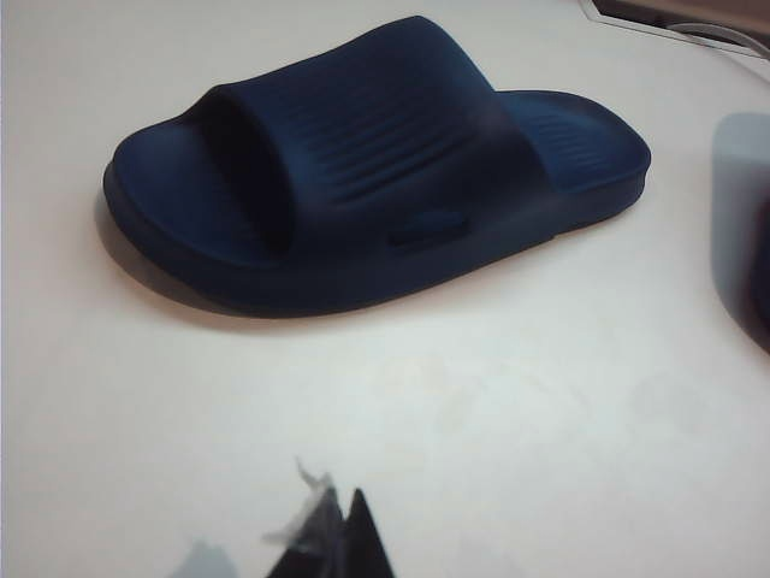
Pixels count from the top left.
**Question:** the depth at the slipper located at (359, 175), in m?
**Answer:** That's 0.200 m.

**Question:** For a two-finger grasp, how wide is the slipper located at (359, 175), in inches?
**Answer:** Maybe 4.2 in.

